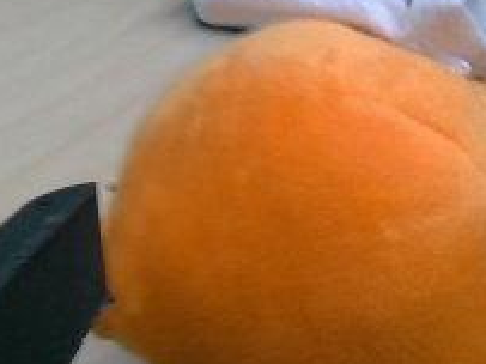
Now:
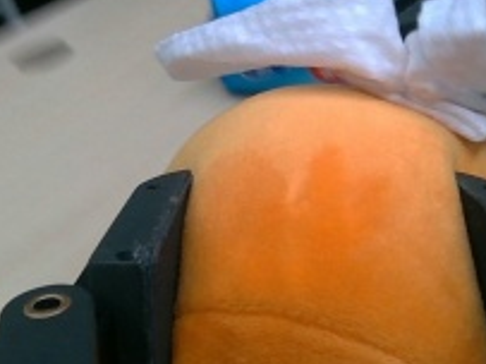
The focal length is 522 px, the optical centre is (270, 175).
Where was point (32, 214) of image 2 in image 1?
out of view
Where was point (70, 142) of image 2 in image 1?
[19, 50]
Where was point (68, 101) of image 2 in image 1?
[17, 9]
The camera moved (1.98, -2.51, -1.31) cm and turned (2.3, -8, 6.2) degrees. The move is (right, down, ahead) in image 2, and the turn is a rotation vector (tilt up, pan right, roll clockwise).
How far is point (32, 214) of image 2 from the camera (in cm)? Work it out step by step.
Same point in image 1: out of view, so can't triangulate
Estimated depth: about 28.5 cm
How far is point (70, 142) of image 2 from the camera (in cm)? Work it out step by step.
Same point in image 1: (19, 50)
Lens distortion: small
Without the rotation = (19, 50) rotated by (-2.3, 8, -6.2) degrees = (95, 100)
Disparity in y = 100 - 142 = -42 px
Pixels from centre = 100 - 175 = -75 px
Depth = (focal length * move down - pixels from centre * move ahead) / disparity = (522 * (-2.51) - (-75) * (-1.31)) / (-42) = (-1310.22 - 98.25) / (-42) = -1408.47 / (-42) = 33.5 cm
